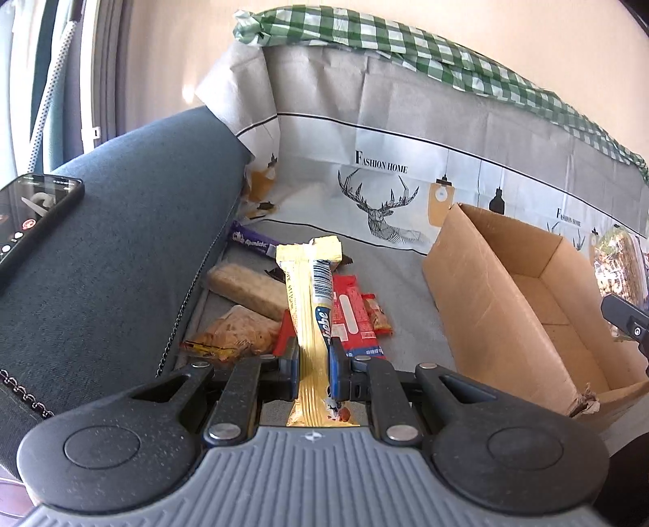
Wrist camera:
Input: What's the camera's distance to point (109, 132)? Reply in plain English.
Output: About 66.8 centimetres.
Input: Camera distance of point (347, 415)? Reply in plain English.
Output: 13.5 centimetres.
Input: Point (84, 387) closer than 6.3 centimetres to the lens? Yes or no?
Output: no
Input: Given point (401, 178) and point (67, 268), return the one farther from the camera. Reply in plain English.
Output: Probably point (401, 178).
